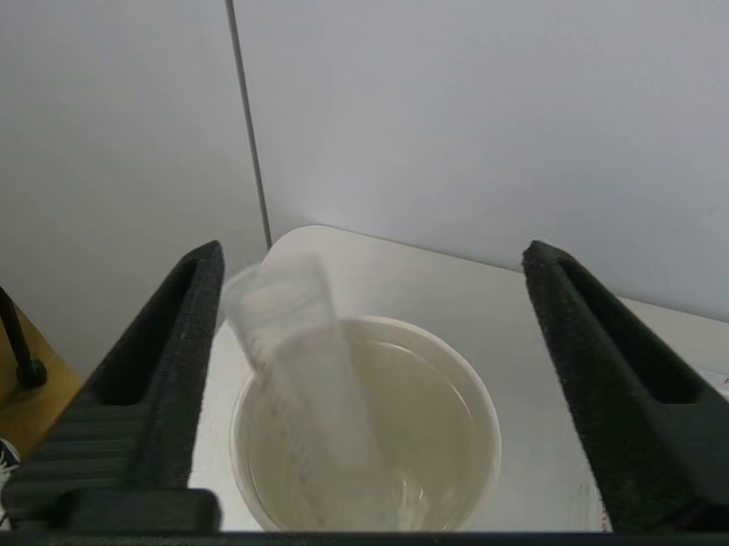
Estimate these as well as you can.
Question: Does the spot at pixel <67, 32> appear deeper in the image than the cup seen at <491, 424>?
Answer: yep

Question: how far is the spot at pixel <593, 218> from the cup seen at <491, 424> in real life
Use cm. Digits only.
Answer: 18.0

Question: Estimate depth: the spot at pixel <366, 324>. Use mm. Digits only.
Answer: 178

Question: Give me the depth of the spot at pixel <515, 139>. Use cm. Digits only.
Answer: 25.6

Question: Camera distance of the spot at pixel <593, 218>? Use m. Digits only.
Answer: 0.278

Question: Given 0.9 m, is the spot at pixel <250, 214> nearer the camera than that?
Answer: yep

